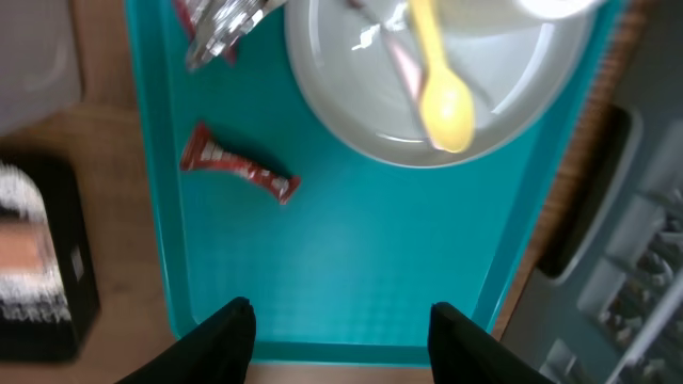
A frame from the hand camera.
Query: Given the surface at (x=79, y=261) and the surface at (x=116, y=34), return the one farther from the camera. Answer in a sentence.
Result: That would be the surface at (x=79, y=261).
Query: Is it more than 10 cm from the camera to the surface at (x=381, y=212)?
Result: yes
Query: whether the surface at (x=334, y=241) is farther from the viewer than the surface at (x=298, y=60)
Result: yes
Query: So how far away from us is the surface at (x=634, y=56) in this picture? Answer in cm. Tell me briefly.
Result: About 24.1 cm.
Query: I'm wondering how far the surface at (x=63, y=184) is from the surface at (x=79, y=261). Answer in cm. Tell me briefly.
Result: Roughly 6.9 cm in a straight line.
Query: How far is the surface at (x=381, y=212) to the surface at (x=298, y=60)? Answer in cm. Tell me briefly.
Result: Close to 13.6 cm.
